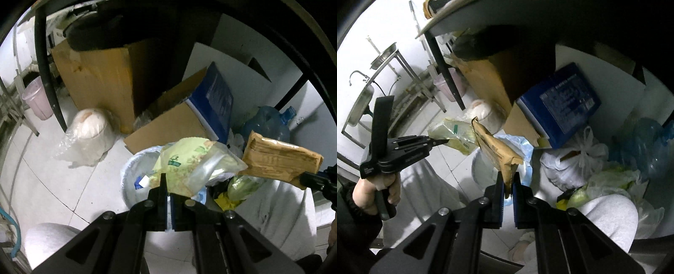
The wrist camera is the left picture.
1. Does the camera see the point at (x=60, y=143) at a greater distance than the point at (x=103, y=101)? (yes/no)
No.
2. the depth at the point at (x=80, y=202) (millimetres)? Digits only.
479
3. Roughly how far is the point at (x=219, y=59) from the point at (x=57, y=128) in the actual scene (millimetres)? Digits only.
955
